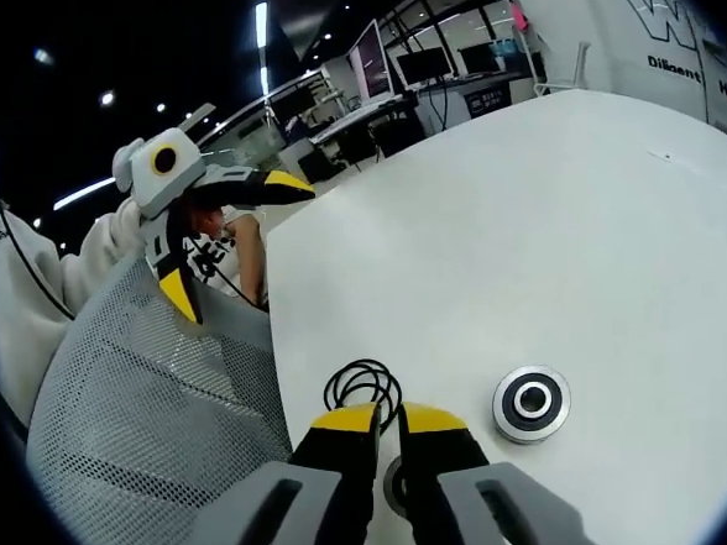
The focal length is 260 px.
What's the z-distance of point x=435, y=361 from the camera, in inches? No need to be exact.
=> 6 inches
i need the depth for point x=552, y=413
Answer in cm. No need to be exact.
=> 9 centimeters
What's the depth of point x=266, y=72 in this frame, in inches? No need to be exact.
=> 135 inches
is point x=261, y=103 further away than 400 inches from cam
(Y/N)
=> N
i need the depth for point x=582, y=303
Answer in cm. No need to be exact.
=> 13 centimeters
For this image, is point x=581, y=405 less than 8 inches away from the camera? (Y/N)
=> Y
